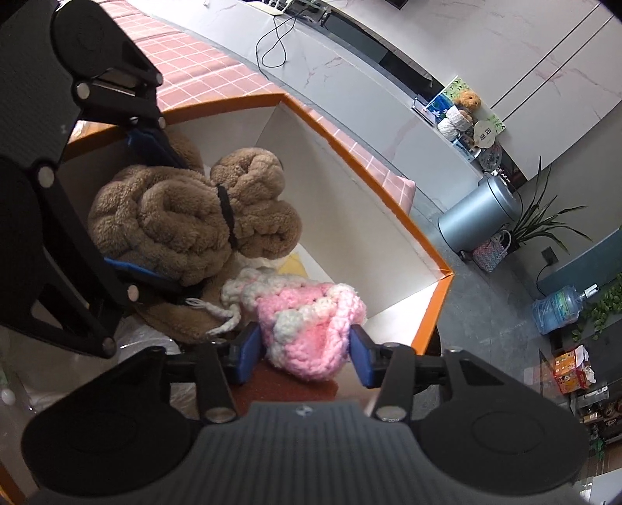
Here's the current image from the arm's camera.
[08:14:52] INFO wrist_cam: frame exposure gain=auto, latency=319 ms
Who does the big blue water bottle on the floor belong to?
The photo doesn't show who owns it, so I can't tell.
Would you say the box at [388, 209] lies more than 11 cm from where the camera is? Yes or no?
yes
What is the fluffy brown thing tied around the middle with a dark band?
It looks like a rolled-up plush cloth or towel.
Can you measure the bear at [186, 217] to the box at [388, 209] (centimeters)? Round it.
That's roughly 15 cm.
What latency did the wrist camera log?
319 ms
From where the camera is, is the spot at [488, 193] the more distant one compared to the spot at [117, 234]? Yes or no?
yes
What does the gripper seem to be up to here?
It seems to be picking up a soft knitted item from a box or placing it in there.
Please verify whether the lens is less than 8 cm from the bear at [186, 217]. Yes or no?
no
